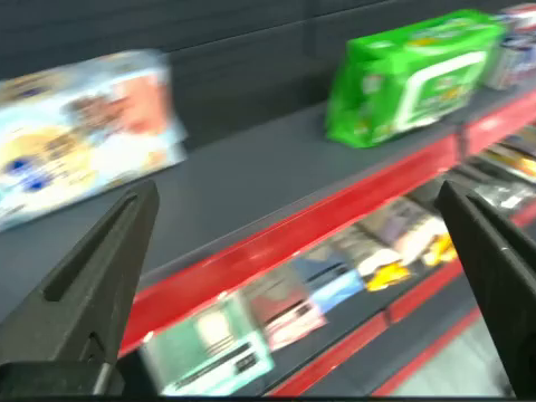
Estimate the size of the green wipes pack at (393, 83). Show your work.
Actual size ≈ 18.8 cm
Endpoints: (330, 101), (487, 58)
Size in the image = √((487 - 330)² + (101 - 58)²) = 163 px
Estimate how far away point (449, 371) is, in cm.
114.9
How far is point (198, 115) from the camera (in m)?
0.510
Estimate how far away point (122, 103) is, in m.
0.342
